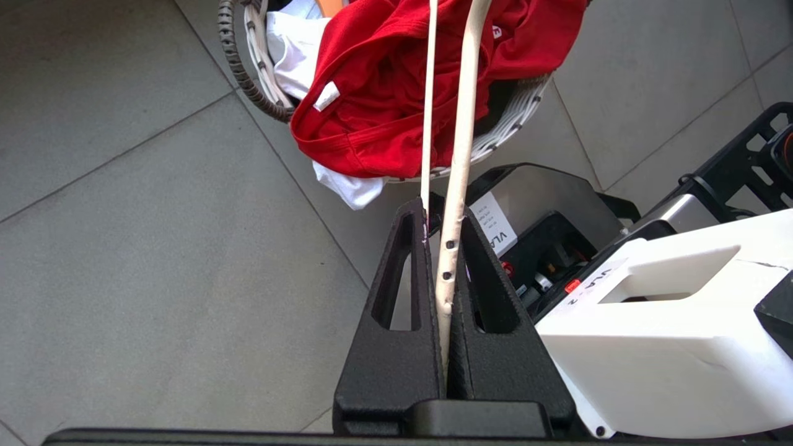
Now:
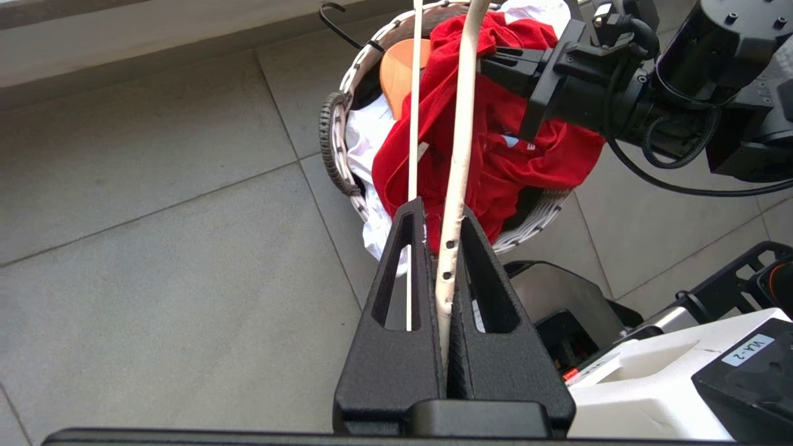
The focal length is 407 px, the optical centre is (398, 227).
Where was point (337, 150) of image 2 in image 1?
[259, 67]
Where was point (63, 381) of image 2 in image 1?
[33, 374]
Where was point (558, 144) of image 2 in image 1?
[530, 17]
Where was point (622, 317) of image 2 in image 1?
[615, 209]
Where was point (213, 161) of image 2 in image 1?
[132, 107]
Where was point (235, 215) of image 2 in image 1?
[175, 166]
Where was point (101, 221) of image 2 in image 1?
[17, 198]
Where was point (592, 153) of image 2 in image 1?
[572, 23]
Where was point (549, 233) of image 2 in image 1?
[530, 130]
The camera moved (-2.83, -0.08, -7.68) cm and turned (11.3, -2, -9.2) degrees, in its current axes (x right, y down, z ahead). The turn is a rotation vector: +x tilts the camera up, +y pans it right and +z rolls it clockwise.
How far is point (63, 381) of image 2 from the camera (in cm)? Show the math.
In image 1: (33, 374)
Lens distortion: small
With the camera's turn undone = (33, 374) rotated by (-11.3, 2, 9.2) degrees = (4, 401)
Disparity in x = 4 − 63 = -59 px
Pixels from centre = 4 − 398 = -394 px
Depth = (focal length × move right − pixels from centre × move ahead) / disparity = (407 × (-2.83) − (-394) × (-7.68)) / (-59) = (-1151.81 − 3025.92) / (-59) = -4177.73 / (-59) = 70.8 cm
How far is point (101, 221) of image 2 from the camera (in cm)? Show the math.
In image 1: (17, 198)
Lens distortion: small
With the camera's turn undone = (17, 198) rotated by (-11.3, 2, 9.2) degrees = (49, 221)
Disparity in x = 49 − 101 = -52 px
Pixels from centre = 49 − 398 = -349 px
Depth = (focal length × move right − pixels from centre × move ahead) / disparity = (407 × (-2.83) − (-349) × (-7.68)) / (-52) = (-1151.81 − 2680.32) / (-52) = -3832.13 / (-52) = 73.7 cm
